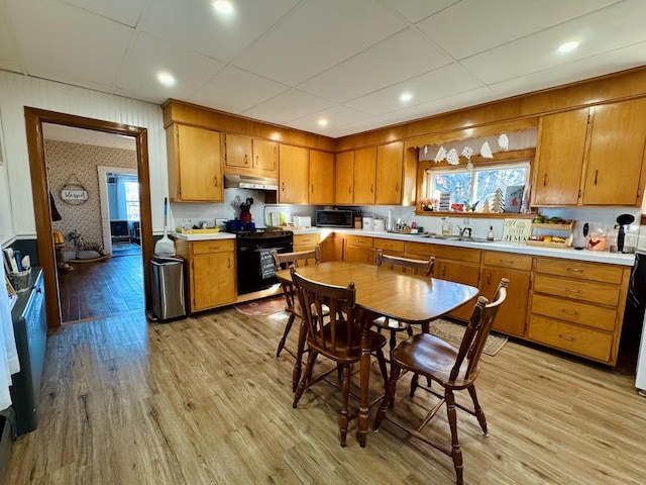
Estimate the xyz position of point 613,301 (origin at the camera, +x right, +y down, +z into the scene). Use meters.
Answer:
(2.37, 0.48, 2.41)

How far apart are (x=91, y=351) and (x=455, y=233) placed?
424 cm

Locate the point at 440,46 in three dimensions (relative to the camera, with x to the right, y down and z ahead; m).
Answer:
(0.85, -1.41, 2.13)

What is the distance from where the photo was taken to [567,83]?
2.69 m

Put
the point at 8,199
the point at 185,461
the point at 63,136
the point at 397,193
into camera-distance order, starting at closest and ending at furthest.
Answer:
1. the point at 185,461
2. the point at 8,199
3. the point at 397,193
4. the point at 63,136

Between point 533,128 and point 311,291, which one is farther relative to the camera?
point 533,128

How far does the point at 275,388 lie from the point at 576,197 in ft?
10.5

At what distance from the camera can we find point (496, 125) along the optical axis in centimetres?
324

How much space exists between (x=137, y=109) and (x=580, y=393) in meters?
4.99

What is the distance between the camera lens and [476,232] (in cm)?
376

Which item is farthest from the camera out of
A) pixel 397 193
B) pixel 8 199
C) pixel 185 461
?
pixel 397 193

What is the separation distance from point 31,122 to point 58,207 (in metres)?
4.62

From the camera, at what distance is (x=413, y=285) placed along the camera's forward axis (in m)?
2.08

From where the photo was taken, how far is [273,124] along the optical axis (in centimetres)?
423

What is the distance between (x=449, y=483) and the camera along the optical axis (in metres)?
1.47

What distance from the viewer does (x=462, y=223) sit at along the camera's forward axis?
388cm

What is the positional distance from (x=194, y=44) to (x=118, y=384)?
2556 millimetres

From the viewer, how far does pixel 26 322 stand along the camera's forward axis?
1.72m

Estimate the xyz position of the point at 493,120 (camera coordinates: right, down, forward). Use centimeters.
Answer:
(187, -133, 324)

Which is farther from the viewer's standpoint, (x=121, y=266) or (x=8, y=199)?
(x=121, y=266)

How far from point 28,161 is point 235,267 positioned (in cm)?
225

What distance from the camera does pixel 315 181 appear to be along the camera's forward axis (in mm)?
4906

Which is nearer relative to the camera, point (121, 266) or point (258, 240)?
point (258, 240)
